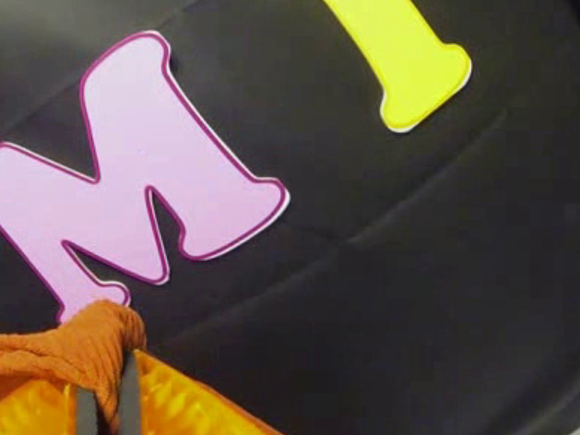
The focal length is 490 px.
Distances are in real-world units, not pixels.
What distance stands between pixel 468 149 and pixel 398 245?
158 millimetres

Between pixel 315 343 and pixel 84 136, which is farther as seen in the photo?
pixel 315 343

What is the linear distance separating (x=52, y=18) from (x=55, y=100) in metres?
0.116

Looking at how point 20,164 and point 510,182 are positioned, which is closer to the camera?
point 20,164

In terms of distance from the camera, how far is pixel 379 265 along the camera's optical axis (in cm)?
58.5

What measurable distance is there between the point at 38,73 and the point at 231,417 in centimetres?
50.8

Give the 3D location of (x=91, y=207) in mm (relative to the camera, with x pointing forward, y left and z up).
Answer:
(502, 221, 9)

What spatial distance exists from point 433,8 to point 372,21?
9.4 cm

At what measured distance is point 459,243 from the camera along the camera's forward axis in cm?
60.7

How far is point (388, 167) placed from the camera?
0.560m

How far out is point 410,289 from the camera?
0.604 meters

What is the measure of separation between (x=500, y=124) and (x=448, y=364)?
1.223 feet

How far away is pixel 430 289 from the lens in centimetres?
61.2

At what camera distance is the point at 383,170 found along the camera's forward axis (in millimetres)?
560

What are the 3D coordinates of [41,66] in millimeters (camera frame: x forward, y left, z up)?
(464, 280, 196)

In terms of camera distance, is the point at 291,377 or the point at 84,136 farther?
the point at 291,377

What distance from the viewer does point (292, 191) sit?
542mm

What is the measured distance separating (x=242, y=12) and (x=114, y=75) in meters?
0.170

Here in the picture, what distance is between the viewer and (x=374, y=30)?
0.525m

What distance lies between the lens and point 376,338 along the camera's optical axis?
0.611 metres

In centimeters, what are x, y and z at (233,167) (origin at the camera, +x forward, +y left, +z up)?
(52.1, 6.2, 6.2)
